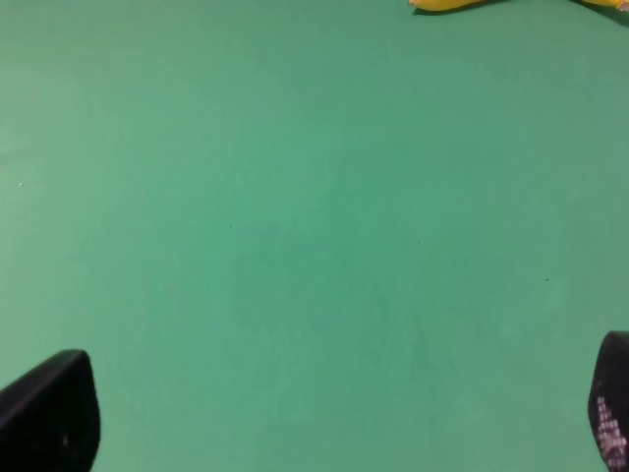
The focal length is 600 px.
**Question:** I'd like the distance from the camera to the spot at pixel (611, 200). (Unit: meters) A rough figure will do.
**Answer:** About 0.43 meters from the camera.

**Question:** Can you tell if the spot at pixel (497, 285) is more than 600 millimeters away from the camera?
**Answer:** no

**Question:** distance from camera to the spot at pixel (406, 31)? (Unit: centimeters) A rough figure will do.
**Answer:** Approximately 53 centimeters.

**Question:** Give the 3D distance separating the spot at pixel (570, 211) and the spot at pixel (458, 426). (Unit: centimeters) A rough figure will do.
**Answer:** My estimate is 18 centimeters.

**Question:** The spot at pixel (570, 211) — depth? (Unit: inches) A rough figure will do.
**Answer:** It's roughly 17 inches from the lens.

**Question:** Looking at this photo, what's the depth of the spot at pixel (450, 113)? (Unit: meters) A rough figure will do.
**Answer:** The camera is 0.47 meters from the spot at pixel (450, 113).

